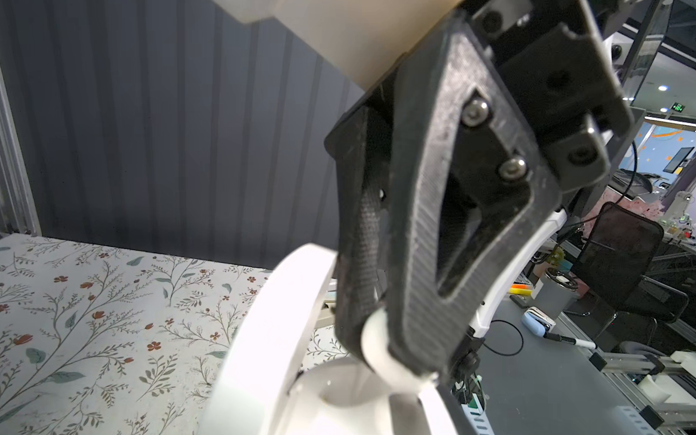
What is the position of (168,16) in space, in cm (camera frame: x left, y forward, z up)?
(28.9, 47.8, 30.4)

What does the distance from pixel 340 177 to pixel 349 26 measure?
4.5 cm

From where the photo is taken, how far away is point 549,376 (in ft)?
1.82

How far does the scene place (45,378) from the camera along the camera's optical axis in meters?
0.35

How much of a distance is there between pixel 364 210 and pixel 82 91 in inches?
25.91

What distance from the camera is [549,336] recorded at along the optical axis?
656 millimetres

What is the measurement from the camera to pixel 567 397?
51.7cm

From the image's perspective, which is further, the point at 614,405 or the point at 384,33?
the point at 614,405

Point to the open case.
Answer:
(264, 366)

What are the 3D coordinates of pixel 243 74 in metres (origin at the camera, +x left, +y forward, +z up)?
(0.186, 0.520, 0.239)

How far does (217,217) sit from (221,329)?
0.25 meters

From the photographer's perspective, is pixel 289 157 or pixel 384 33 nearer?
pixel 384 33

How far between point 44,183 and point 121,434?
50.1 centimetres

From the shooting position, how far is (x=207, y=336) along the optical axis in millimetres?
453

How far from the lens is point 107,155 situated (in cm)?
55.7

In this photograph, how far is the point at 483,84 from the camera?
6.8 centimetres

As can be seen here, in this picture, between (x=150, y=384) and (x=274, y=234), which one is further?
(x=274, y=234)

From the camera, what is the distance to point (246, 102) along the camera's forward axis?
0.54 meters
